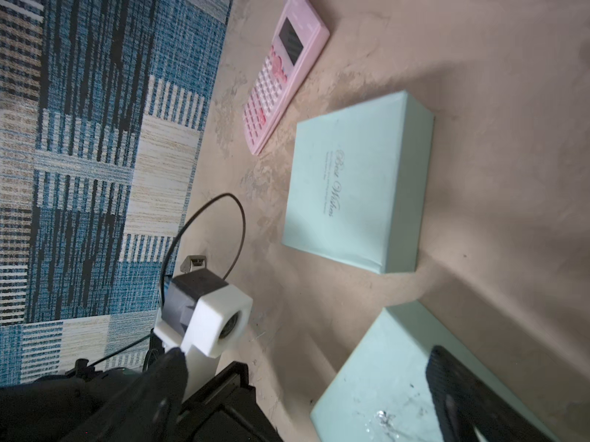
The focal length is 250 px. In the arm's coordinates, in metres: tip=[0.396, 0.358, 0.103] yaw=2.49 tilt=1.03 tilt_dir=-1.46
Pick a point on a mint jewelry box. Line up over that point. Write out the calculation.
Mint jewelry box: pixel (362, 148)
Spot straight below the gripper: (380, 340)
Gap right in the image ≈ -0.002 m
Gap up in the image ≈ 0.099 m
Image right, in the arm's axes = (cos(yaw), sin(yaw)) = (cos(2.49), sin(2.49)) = (-0.795, 0.606)
Image up, in the arm's axes = (-sin(yaw), cos(yaw)) = (-0.606, -0.795)
Move = gap right × image right + gap up × image up = -0.002 × (-0.795, 0.606) + 0.099 × (-0.606, -0.795) = (-0.058, -0.080) m
Target = tip + move = (0.396, 0.358) + (-0.058, -0.080) = (0.338, 0.278) m
Length of the move = √((-0.058)² + (-0.080)²) = 0.099 m
Lined up to begin with (within 0.02 m)? 0.099 ≥ 0.02, so no
